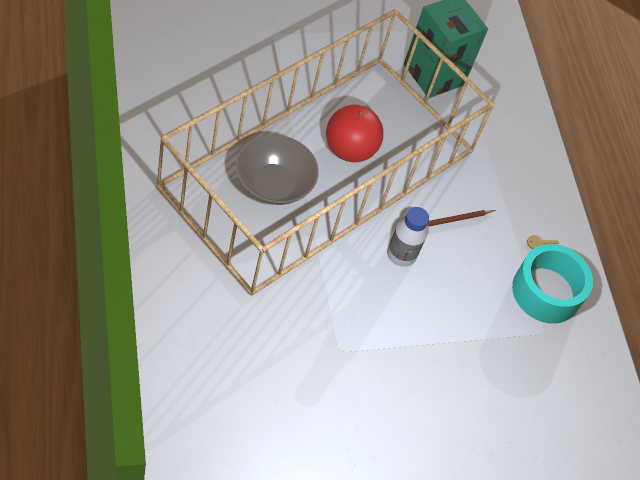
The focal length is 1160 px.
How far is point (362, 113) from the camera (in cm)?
161.5
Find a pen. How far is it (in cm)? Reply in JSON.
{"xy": [459, 217], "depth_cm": 163.1}
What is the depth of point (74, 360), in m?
2.156
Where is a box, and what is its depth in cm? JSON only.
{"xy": [451, 39], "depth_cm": 164.4}
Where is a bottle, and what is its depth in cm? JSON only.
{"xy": [409, 237], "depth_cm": 152.4}
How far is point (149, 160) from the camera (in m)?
1.605
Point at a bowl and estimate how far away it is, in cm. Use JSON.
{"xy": [277, 169], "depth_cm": 162.8}
